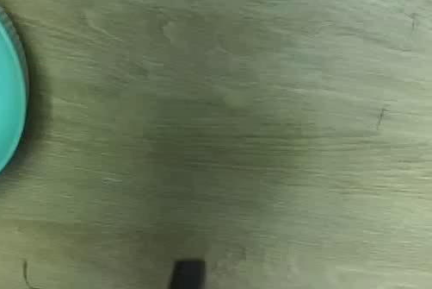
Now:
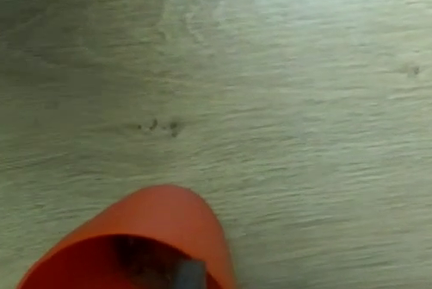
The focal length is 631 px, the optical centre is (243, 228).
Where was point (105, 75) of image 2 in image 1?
[157, 278]
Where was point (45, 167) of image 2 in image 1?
out of view
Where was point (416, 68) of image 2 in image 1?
out of view
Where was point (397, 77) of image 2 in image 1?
out of view
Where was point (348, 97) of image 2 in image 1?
out of view
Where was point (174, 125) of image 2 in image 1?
out of view
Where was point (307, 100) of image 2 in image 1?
out of view
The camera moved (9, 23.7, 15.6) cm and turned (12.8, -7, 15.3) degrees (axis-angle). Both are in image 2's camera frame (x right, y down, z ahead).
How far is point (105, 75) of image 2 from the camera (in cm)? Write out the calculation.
In image 1: (157, 278)
Lens distortion: small
Corrected for the turn = (157, 278) rotated by (-12.8, 7, -15.3) degrees = (268, 434)
Shift in y = 434 - 75 = 359 px
Pixels from centre = 434 - 228 = 206 px
Depth = (focal length * move down - pixels from centre * move ahead) / shift = (631 * 23.7 - 206 * 15.6) / 359 = (14954.7 - 3213.6) / 359 = 11741.1 / 359 = 32.7 cm
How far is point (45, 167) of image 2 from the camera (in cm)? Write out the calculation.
In image 1: out of view, so can't triangulate
Depth ≈ 34.1 cm
